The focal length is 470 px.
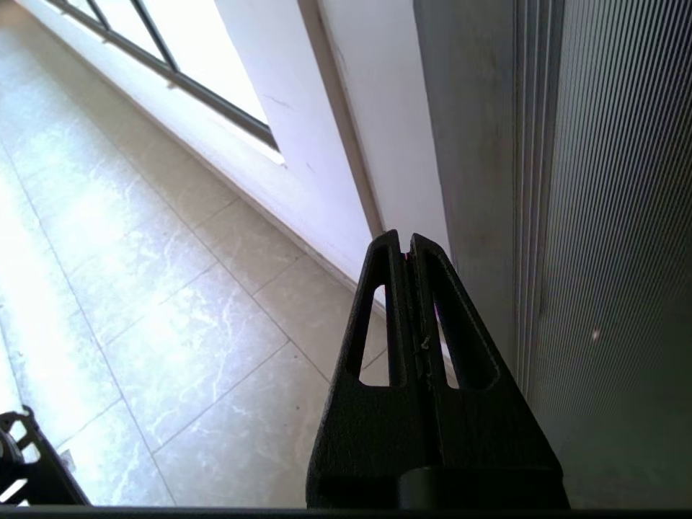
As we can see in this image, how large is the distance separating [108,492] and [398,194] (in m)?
1.351

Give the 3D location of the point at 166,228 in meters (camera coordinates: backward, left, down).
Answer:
(-2.306, 0.877, -0.151)

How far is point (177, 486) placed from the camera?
4.802ft

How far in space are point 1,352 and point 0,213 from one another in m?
1.194

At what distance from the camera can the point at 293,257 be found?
1.947m

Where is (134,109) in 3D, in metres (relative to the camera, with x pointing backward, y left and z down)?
(-3.259, 1.465, -1.037)

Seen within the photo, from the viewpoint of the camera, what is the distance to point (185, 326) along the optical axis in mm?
1876

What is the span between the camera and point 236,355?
1717mm

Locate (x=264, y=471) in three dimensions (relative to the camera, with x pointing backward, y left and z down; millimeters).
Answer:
(-1416, 249, 642)

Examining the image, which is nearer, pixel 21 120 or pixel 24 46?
pixel 21 120

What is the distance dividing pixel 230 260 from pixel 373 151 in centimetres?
120.3

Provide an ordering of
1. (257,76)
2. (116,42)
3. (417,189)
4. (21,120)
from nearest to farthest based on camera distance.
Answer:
(417,189), (257,76), (116,42), (21,120)

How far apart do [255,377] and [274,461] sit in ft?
1.019

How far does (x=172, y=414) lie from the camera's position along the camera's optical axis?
5.368 feet

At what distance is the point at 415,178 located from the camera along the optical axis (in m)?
0.936

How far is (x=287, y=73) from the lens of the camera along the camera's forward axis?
1.027m

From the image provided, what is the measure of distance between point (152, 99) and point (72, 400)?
64.59 inches

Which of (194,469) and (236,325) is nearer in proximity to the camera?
(194,469)

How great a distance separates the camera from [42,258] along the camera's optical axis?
2.432m

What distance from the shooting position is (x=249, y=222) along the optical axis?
2.168m

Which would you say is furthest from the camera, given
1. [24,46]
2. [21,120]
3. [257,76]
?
[24,46]

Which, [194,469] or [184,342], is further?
[184,342]

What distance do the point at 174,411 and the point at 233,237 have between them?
80.7 centimetres
